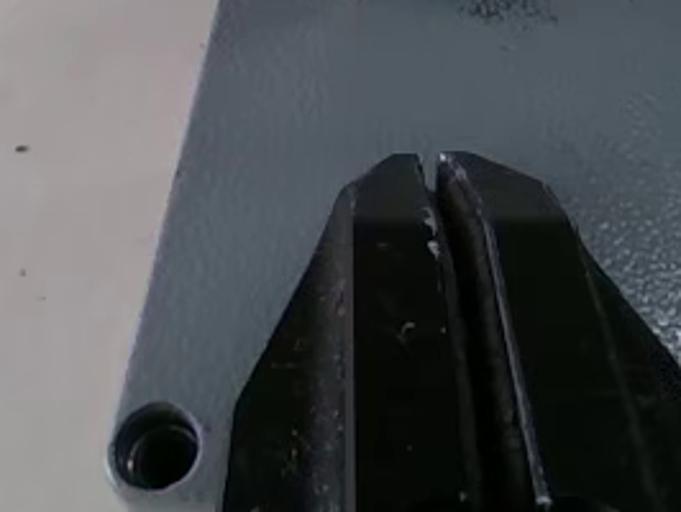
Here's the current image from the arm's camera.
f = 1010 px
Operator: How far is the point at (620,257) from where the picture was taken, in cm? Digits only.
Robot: 10.6
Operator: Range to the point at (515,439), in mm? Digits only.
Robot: 64
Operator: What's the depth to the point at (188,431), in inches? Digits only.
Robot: 3.9
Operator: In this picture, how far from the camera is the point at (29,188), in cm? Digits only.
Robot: 17.2
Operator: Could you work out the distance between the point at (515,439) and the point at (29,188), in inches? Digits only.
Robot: 5.0
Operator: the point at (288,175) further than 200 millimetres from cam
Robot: No.
